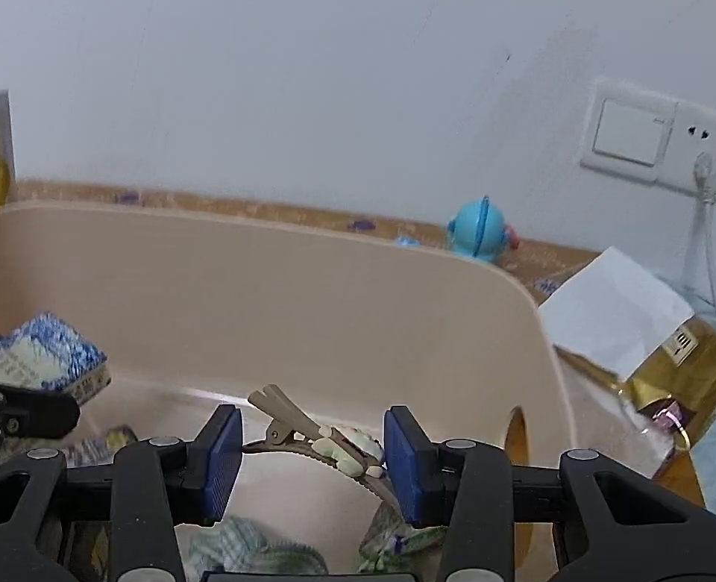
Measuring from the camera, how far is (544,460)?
0.604 ft

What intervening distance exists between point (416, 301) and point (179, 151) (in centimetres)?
37.9

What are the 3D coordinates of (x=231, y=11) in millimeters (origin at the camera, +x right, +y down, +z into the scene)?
(-115, -263, 468)

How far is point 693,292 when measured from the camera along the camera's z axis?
55.0 centimetres

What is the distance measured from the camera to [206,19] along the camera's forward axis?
18.64 inches

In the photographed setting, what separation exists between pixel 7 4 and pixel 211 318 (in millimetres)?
479

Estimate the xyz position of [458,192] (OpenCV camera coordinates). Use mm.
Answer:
(100, -98, 543)

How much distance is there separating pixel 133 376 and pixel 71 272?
0.077m

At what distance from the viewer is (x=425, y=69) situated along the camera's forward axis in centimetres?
48.3

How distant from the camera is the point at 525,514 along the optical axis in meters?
0.091

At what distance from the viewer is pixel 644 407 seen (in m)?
0.272

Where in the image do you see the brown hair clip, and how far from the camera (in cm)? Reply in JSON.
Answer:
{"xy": [321, 438], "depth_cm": 14.4}

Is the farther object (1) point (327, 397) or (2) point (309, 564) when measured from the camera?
(1) point (327, 397)

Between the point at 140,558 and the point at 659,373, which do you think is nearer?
the point at 140,558

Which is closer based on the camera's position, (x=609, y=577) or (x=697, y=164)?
(x=609, y=577)

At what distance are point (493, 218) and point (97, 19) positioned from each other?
0.435 metres

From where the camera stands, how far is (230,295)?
29.3 centimetres

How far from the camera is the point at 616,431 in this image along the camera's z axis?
0.281 metres
